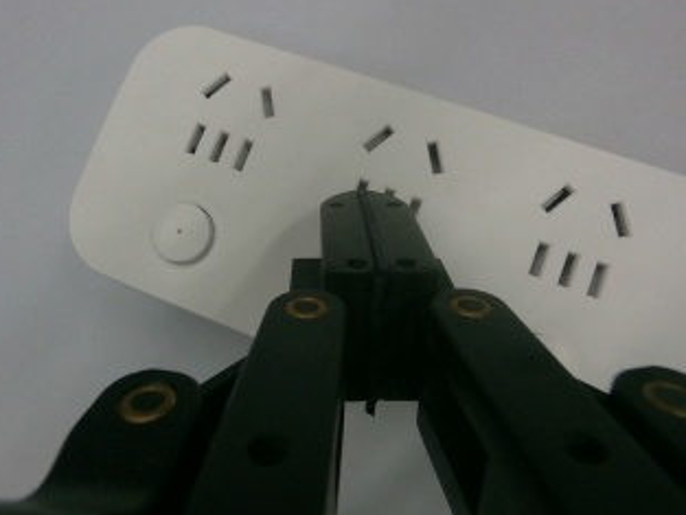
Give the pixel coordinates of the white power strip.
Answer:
[474, 191]

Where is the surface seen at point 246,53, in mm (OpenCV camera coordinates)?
(-24, -51, 118)

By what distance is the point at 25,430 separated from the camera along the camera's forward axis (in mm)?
137

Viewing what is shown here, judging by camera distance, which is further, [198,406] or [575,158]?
[575,158]

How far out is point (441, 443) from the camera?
0.254 ft

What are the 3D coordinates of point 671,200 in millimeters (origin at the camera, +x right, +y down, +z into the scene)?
(72, -13, 106)

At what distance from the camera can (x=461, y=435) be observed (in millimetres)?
72

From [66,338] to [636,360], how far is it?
0.151 metres

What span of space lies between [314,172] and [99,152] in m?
0.055

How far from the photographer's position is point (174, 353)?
5.43 inches

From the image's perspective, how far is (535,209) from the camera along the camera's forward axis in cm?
10.8

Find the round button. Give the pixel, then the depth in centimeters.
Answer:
[183,231], 11.0 centimeters

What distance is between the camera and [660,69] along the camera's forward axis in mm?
141

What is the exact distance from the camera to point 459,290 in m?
0.081

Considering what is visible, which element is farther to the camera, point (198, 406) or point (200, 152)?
point (200, 152)

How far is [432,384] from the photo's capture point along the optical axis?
0.081 m

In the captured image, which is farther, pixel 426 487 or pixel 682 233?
pixel 426 487

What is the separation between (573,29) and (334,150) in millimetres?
90

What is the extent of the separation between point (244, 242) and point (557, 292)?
7.1cm
